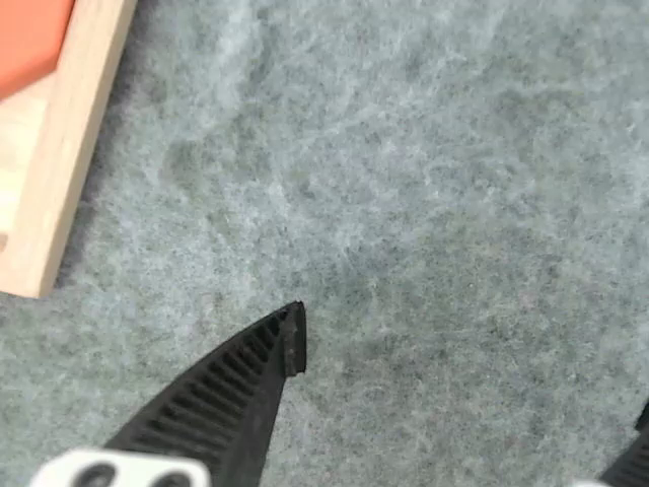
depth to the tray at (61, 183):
0.12 m
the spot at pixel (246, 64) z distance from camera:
0.12 m
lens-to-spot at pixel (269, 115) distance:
0.13 m
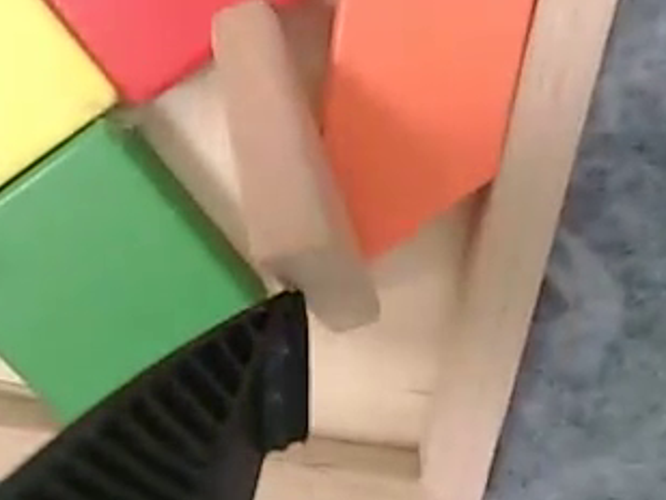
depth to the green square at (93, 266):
0.14 m
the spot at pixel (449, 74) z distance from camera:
0.13 m
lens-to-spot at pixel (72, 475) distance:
0.09 m
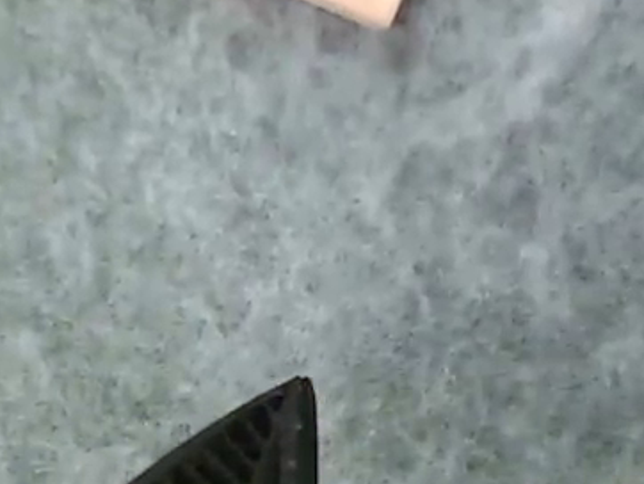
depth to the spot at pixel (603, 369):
0.14 m
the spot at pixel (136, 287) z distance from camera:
0.14 m
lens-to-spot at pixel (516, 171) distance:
0.13 m
